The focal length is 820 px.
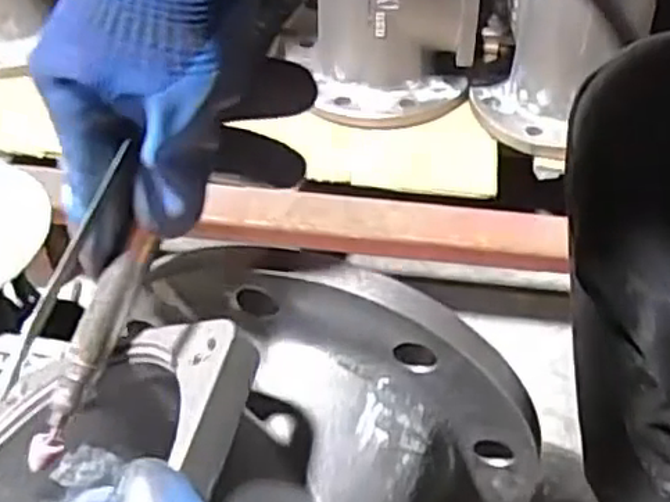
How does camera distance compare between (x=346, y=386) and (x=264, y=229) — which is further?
(x=264, y=229)

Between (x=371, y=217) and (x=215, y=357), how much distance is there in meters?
0.483

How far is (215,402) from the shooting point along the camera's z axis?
280 millimetres

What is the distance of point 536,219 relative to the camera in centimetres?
75.5

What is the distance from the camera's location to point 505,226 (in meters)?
0.752

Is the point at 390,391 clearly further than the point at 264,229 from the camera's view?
No

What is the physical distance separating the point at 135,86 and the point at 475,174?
70.6 cm

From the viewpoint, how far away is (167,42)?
0.841 feet

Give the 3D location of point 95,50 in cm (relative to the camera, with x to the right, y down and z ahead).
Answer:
(-7.6, -6.4, 26.1)

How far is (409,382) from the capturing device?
0.349m

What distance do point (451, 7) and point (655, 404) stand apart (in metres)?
0.493

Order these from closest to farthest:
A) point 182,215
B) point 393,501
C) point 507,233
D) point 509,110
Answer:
point 182,215 < point 393,501 < point 507,233 < point 509,110

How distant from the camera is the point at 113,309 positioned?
32.8 centimetres

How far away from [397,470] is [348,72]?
59.3 centimetres

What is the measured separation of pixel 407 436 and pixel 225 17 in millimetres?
188

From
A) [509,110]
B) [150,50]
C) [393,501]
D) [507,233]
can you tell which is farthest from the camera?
[509,110]

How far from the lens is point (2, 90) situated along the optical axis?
0.906 m

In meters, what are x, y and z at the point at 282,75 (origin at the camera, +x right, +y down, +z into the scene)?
(-0.020, -0.069, 0.317)

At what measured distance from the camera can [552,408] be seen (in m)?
0.778

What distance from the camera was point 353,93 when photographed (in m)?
0.854

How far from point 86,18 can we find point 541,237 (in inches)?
21.89

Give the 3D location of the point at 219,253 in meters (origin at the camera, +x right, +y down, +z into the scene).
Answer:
(-0.046, 0.000, 0.340)

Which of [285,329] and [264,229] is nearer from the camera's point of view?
[285,329]
